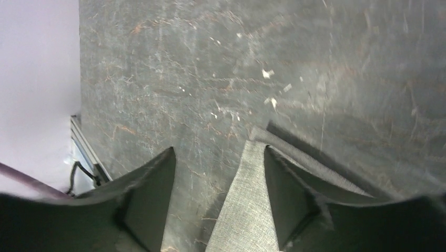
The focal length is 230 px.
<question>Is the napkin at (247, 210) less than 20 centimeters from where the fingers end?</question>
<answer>Yes</answer>
